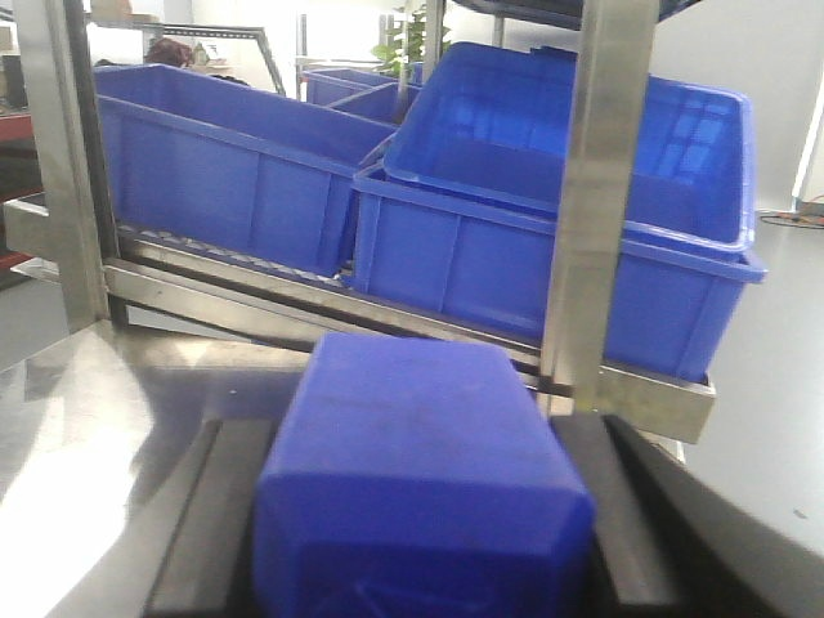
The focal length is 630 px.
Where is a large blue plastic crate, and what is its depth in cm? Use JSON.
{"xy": [421, 495], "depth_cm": 7.7}
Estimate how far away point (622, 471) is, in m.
0.10
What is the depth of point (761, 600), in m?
0.06
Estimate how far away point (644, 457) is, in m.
0.10
